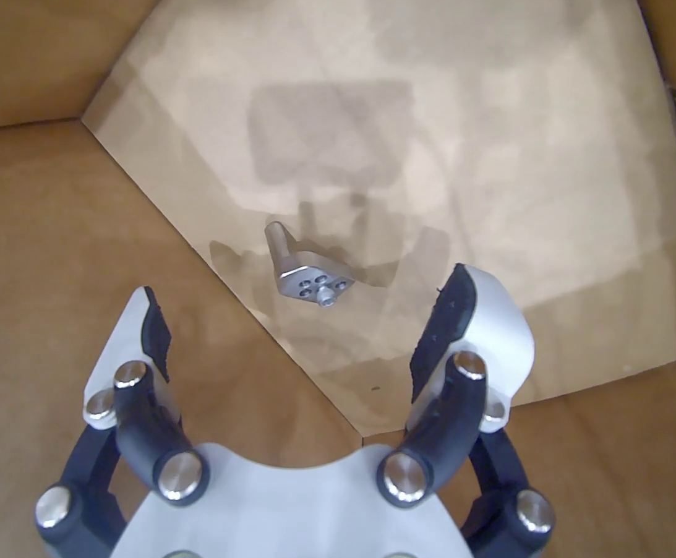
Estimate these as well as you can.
The surface at 8,116 appears at a camera distance of 9.7 cm.
The actual distance between the surface at 461,102 and the surface at 89,92 is close to 17.2 cm.
Measured from the camera, the closer of the surface at 237,373 and the surface at 461,102 is the surface at 461,102.
The surface at 336,99 has a depth from the camera of 12.2 cm.
From the lens, the surface at 476,15 is about 10.3 cm away.
